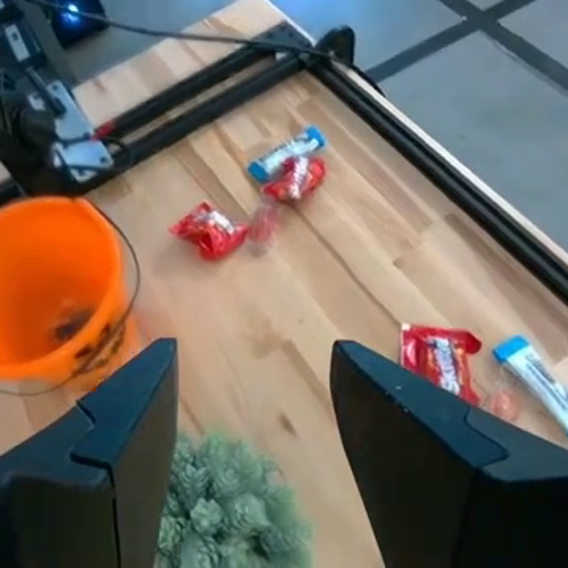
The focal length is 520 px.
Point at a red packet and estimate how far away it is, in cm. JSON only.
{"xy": [207, 227], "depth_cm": 54.6}
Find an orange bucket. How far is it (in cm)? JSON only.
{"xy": [35, 298], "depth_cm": 51.9}
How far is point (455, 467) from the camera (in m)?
0.064
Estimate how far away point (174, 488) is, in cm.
34.3
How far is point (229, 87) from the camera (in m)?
0.659
